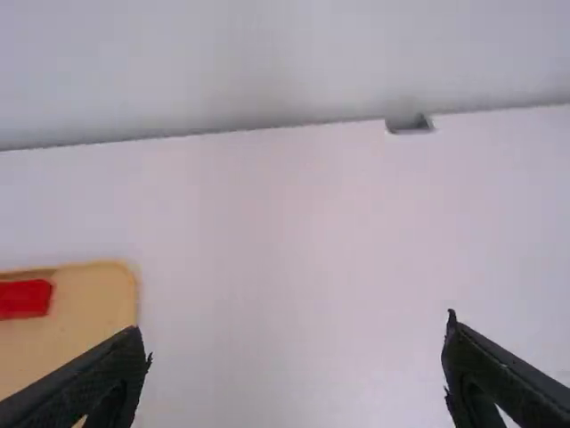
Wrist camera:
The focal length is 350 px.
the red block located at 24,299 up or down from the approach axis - Down
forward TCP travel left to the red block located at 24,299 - 0.186 metres
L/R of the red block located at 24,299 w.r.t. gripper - Left
